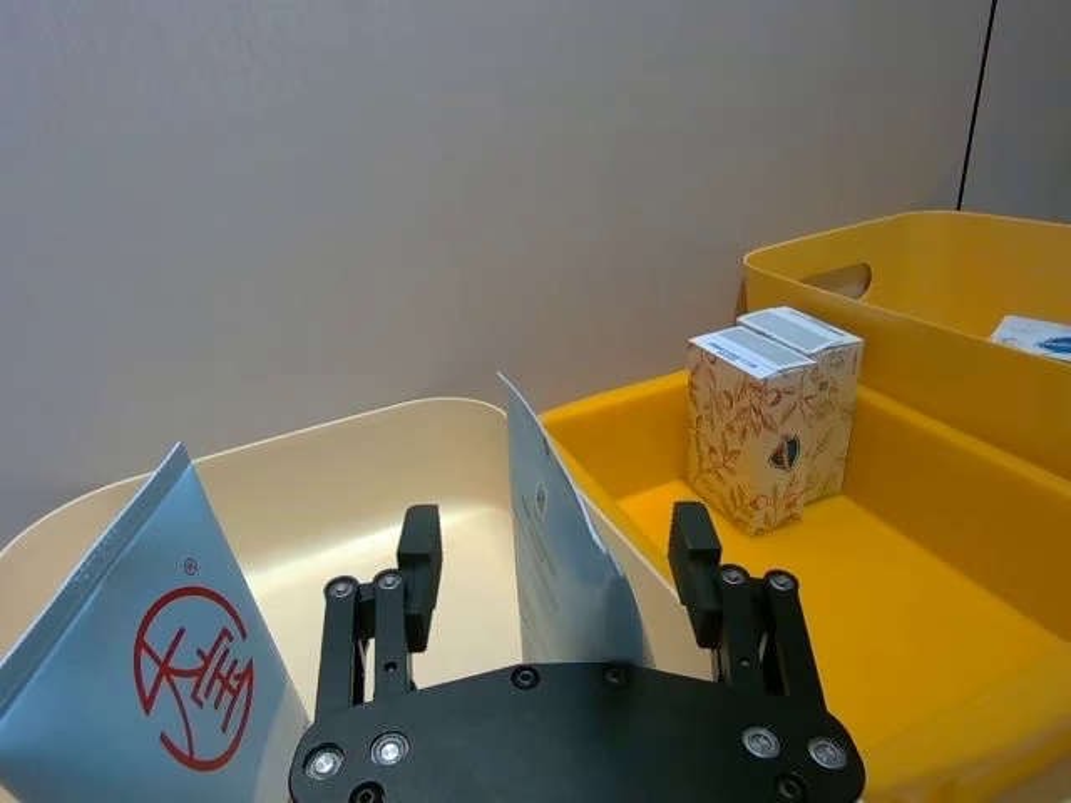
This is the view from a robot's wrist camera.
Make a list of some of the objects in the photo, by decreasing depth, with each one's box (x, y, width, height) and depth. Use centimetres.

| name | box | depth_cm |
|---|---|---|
| yellow plastic bin | [745, 212, 326, 266] | 51.4 |
| cream plastic bin | [0, 400, 710, 311] | 37.9 |
| floral cardboard box | [740, 306, 123, 196] | 34.3 |
| floral cardboard box | [688, 326, 127, 208] | 33.8 |
| yellow plastic bin | [544, 373, 527, 430] | 31.7 |

